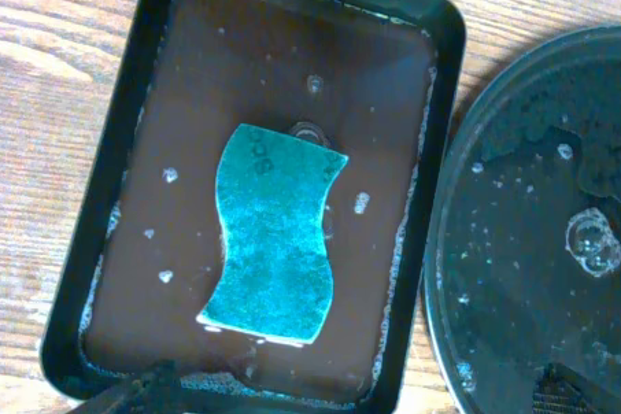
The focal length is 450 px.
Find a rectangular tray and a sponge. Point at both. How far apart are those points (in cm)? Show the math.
Rectangular tray: at (233, 40), depth ≈ 27.7 cm
Sponge: at (278, 172), depth ≈ 25.5 cm
Difference across the image ≈ 9.1 cm
Depth difference = 27.7 - 25.5 = 2.2 cm
Distance = √(difference across the image² + depth difference²) = √(9.1² + 2.2²) = 9.4 cm
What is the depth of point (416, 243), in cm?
28.3
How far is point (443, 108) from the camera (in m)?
0.288
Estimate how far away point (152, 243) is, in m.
0.259
